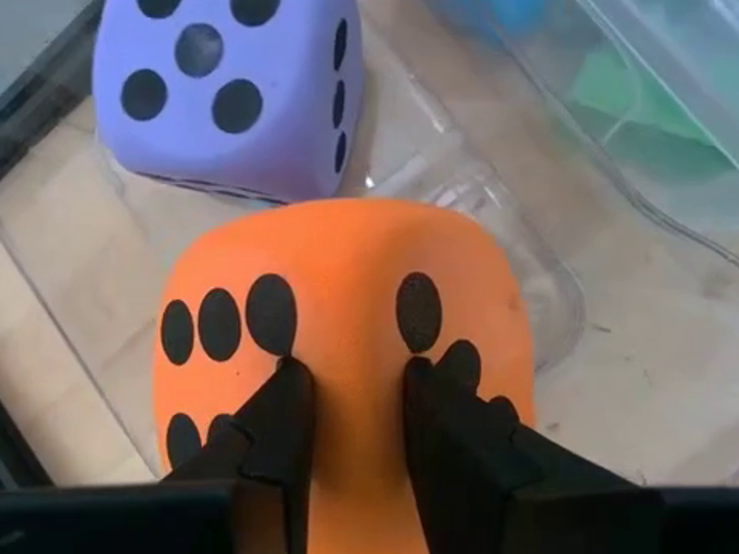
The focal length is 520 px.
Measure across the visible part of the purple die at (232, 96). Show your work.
Physical size ≈ 10.0 cm
Opposite edges: (95, 96), (360, 96)
Size in the image = 360 - 95 = 265 px
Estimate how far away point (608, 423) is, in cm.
21.5
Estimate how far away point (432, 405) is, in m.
0.082
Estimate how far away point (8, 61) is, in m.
0.276
